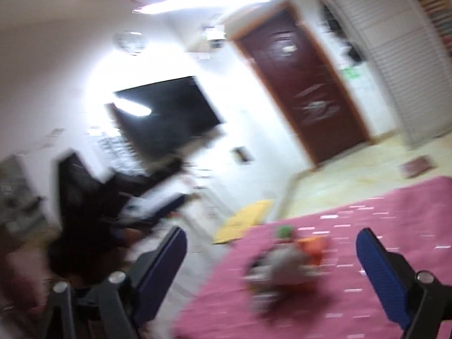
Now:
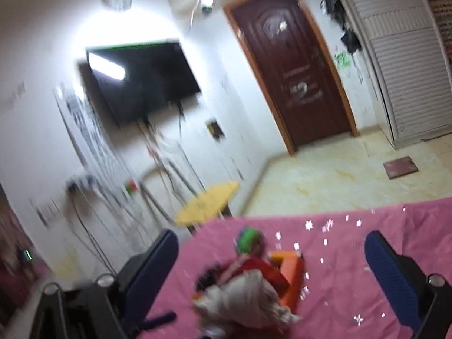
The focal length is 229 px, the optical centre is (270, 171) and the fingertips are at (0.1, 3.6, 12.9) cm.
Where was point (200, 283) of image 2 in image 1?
[247, 270]
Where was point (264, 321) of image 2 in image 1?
[299, 290]
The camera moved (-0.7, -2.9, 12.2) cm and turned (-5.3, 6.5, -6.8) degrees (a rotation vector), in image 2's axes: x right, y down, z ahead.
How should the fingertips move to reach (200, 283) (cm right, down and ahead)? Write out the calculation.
Match in image 1: (247, 270)
Lens distortion: too large to triangulate
Depth by eye ≈ 31.5 cm
Right of the camera ≈ -11.0 cm
Down from the camera ≈ 17.5 cm
From the fingertips = (right, down, depth) − fingertips = (-11.0, 17.5, 31.5) − (0.1, 3.6, 12.9) = (-11.1, 13.9, 18.6) cm
Between the fingers? no
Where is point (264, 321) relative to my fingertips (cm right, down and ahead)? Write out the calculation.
Match in image 1: (299, 290)
Lens distortion: too large to triangulate
Depth by eye ≈ 21.1 cm
Right of the camera ≈ -0.7 cm
Down from the camera ≈ 16.4 cm
From the fingertips = (right, down, depth) − fingertips = (-0.7, 16.4, 21.1) − (0.1, 3.6, 12.9) = (-0.8, 12.8, 8.2) cm
Between the fingers? no
